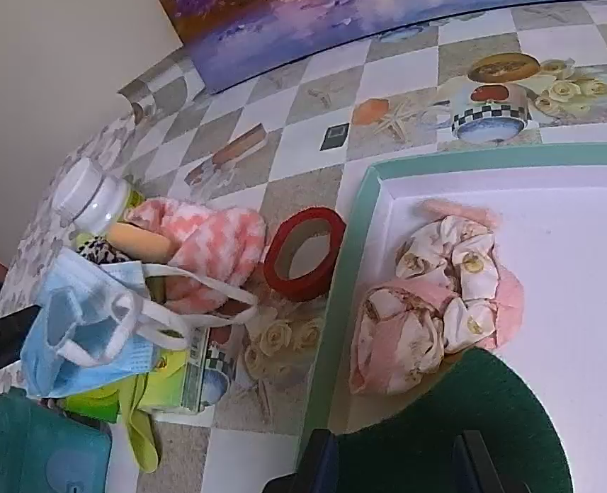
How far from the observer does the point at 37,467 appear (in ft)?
0.735

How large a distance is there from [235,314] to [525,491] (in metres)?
0.226

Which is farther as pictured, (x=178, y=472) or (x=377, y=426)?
(x=178, y=472)

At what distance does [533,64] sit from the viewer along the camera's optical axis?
26.5 cm

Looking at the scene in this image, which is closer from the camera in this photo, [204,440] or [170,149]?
[204,440]

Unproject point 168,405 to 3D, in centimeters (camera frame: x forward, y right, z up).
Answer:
(24.5, -8.6, -9.2)

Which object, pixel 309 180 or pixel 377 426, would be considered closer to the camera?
pixel 377 426

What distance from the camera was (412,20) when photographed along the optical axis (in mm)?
366

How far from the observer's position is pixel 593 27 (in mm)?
258

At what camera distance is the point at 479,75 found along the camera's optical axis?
28.5 centimetres

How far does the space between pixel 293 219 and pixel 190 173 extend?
0.614 ft

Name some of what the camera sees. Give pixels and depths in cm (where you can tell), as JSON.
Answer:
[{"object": "green-rimmed white tray", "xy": [594, 157], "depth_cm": 17.9}, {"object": "red tape ring", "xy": [304, 259]}, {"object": "floral pink scrunchie", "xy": [436, 302], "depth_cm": 17.8}, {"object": "mask", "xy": [89, 335], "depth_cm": 18.2}]

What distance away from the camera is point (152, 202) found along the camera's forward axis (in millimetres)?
333

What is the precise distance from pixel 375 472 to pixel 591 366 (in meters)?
0.103

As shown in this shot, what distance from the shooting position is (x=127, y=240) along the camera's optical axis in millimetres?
269

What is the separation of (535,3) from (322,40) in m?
0.207

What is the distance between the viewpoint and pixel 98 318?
189 millimetres

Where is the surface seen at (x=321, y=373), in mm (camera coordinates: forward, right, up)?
(192, 7, -57)
